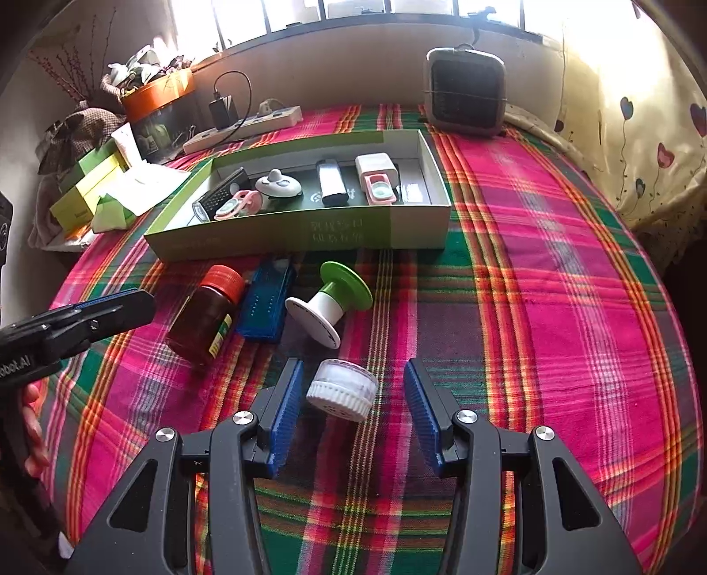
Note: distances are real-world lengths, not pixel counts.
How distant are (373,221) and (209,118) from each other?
28.57 inches

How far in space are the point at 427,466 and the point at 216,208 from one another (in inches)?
10.10

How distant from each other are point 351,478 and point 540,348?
117 millimetres

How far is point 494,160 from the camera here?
260mm

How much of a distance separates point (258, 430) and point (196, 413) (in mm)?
78

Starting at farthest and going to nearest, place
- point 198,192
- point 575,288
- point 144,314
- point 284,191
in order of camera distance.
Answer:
point 198,192, point 284,191, point 575,288, point 144,314

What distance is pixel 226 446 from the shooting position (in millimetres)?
62

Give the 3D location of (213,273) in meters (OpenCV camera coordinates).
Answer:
(-0.083, -0.014, 0.148)

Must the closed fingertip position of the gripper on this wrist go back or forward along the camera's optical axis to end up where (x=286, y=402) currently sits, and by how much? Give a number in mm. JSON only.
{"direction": "back", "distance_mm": 42}

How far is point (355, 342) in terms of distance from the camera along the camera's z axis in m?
0.14

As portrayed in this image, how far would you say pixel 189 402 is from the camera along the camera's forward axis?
0.415 ft

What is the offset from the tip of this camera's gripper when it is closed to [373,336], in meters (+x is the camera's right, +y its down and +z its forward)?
(0.010, -0.016, 0.013)

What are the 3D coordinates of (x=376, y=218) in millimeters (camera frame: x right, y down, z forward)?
(15, -47, 160)

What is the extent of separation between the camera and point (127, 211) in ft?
0.87

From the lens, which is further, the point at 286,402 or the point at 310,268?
the point at 310,268

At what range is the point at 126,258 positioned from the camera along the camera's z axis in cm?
23.3

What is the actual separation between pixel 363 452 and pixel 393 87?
0.62 meters

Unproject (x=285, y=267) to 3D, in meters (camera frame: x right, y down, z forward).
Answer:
(-0.041, -0.018, 0.163)

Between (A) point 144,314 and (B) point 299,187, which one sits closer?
(A) point 144,314

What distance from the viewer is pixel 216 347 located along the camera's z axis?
0.13 meters

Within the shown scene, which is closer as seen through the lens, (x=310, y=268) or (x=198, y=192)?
(x=310, y=268)

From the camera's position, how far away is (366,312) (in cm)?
15.1

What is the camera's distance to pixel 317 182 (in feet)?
0.81

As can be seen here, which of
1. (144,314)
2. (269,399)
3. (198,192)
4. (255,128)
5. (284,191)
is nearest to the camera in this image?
(269,399)

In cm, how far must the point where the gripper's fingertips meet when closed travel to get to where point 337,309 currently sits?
3.1

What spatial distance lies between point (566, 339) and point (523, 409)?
0.06 m

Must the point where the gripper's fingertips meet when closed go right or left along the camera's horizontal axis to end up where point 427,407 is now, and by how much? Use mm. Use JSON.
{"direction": "right", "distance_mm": 24}
